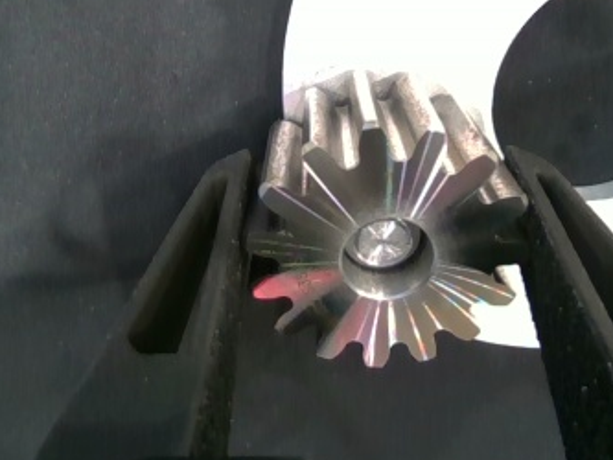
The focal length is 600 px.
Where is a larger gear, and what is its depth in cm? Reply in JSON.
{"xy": [389, 188], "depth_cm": 9.8}
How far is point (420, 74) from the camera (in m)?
0.123
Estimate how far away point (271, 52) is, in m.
0.126
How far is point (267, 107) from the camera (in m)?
0.131
